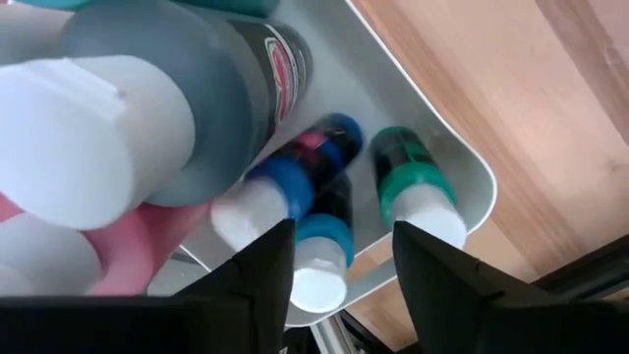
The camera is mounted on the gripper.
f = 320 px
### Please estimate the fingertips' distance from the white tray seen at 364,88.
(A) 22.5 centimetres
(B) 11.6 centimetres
(B) 11.6 centimetres

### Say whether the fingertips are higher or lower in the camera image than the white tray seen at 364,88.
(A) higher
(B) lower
(B) lower

